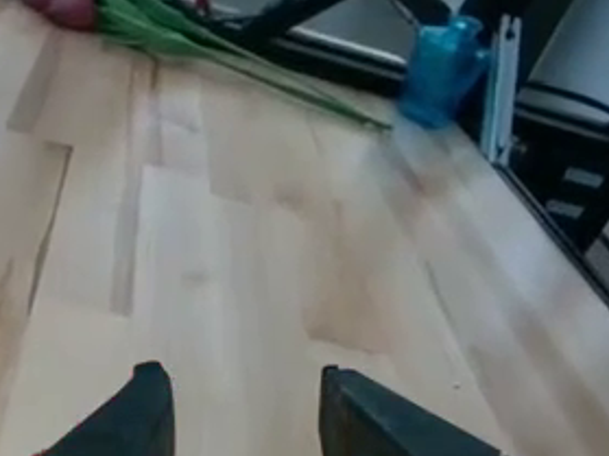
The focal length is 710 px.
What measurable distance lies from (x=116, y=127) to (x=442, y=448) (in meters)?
0.430

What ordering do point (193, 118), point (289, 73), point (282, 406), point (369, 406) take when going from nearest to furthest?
point (369, 406) < point (282, 406) < point (193, 118) < point (289, 73)

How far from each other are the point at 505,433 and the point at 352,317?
0.092 meters

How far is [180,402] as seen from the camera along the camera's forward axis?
279 mm

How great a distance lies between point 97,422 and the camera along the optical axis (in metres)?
0.080

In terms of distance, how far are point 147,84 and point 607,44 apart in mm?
4274

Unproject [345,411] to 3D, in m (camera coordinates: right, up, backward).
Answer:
(0.005, -0.024, -0.092)

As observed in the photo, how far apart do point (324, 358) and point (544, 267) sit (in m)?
0.251

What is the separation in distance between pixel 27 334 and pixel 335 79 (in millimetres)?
524

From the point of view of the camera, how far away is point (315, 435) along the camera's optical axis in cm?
29.5

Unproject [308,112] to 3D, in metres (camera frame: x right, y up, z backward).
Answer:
(0.001, 0.101, -0.636)

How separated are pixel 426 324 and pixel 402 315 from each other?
1.4 centimetres

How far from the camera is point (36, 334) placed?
277 millimetres

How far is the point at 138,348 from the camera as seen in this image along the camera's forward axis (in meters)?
0.296

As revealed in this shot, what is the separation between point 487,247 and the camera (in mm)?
524

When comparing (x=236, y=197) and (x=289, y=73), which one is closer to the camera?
(x=236, y=197)

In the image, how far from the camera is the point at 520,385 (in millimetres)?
387

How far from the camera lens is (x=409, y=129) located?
693 mm

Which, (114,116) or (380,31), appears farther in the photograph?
(380,31)

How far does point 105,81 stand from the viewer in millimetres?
533

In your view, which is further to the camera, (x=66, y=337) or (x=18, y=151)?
(x=18, y=151)

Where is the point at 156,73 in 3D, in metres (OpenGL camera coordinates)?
(-0.124, 0.129, -0.585)

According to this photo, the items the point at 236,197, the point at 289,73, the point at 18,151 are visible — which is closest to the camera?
the point at 18,151
